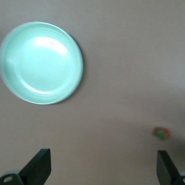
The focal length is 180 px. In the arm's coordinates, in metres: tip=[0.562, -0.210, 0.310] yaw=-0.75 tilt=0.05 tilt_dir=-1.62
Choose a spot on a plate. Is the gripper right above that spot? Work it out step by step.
Plate: pixel (40, 63)
Where the gripper would land: (108, 100)
Error right in the image: about -0.169 m
Error up in the image: about 0.101 m
Image right, in the arm's axes = (cos(yaw), sin(yaw)) = (cos(-0.75), sin(-0.75)) = (0.732, -0.682)
Image up, in the arm's axes = (-sin(yaw), cos(yaw)) = (0.682, 0.732)
Move = error right * image right + error up * image up = -0.169 * (0.732, -0.682) + 0.101 * (0.682, 0.732) = (-0.055, 0.189) m
Goal = tip + move = (0.562, -0.210) + (-0.055, 0.189) = (0.507, -0.021) m
Length of the move = sqrt((-0.055)^2 + 0.189^2) = 0.197 m
Lined up (within 0.02 m)? 0.197 >= 0.02, so no
